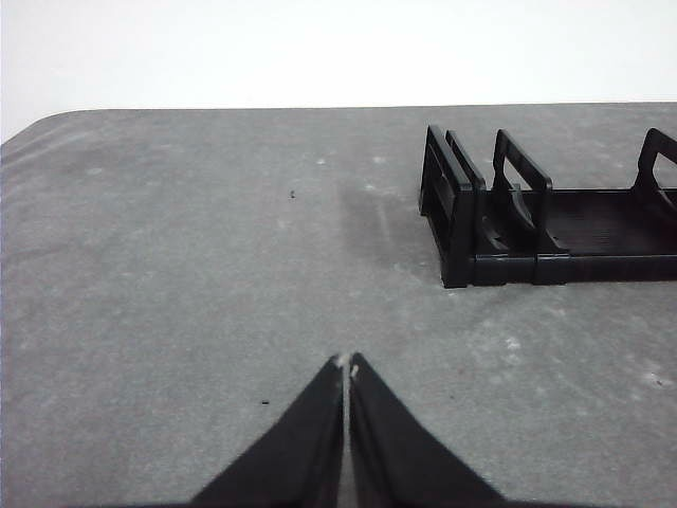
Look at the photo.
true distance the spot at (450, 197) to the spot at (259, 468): 28 centimeters
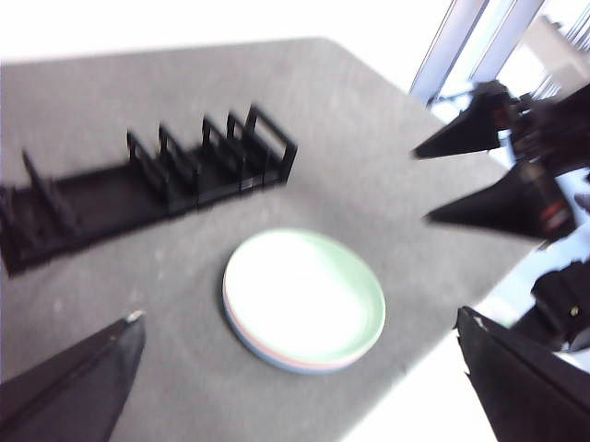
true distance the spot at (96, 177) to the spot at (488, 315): 60 centimeters
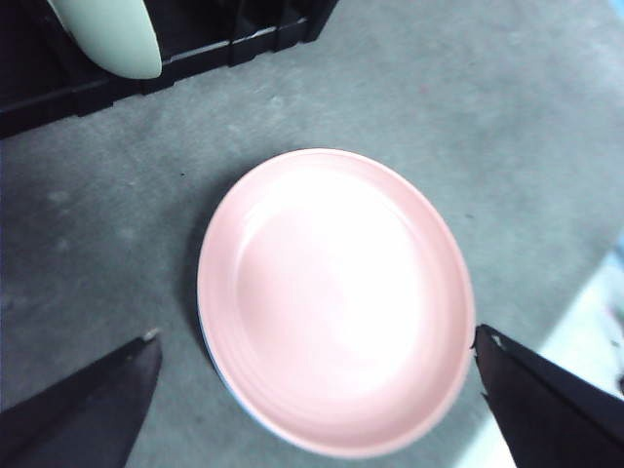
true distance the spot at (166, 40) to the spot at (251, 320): 22 centimeters
